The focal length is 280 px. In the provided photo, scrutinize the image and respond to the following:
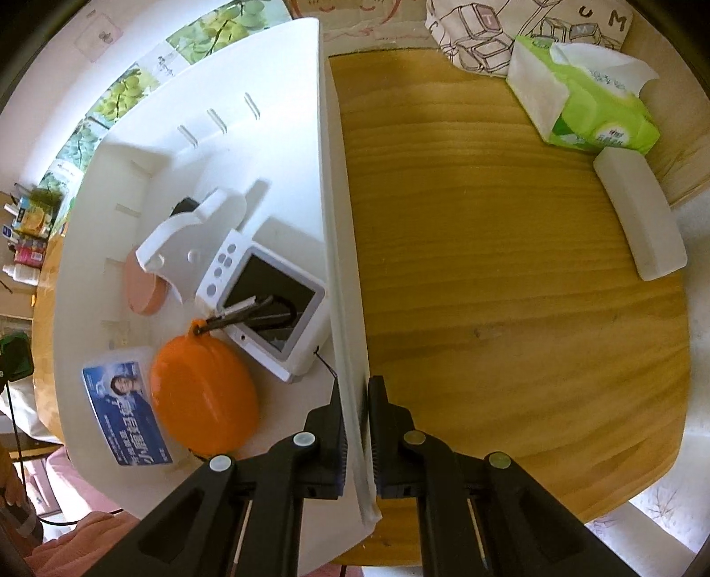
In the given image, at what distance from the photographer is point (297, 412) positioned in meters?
0.15

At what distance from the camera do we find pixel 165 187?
0.22 metres

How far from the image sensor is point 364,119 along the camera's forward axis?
0.640ft

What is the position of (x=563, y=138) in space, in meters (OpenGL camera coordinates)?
(0.162, 0.124, -0.147)

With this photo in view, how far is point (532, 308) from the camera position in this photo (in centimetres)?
14.6

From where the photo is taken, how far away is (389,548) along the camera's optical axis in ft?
0.41

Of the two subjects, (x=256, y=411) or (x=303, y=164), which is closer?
(x=256, y=411)

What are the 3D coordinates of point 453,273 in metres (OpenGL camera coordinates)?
(0.059, 0.010, -0.159)

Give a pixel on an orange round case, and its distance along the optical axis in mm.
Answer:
[203, 391], 123 mm

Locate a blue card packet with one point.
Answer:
(125,410)

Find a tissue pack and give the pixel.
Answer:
(586,105)

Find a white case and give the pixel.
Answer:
(638,217)

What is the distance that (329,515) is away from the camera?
138 mm

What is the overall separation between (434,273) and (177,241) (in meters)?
0.16

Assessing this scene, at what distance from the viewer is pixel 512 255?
155 millimetres

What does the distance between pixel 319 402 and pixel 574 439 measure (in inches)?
6.94

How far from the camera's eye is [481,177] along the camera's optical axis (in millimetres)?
169

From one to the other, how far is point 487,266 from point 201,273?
0.19m

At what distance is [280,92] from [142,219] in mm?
187

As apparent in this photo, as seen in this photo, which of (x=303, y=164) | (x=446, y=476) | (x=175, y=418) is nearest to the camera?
(x=446, y=476)

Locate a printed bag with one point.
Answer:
[510, 30]

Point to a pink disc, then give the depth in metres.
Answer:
[141,292], 0.183 metres

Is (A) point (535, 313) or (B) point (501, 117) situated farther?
(B) point (501, 117)
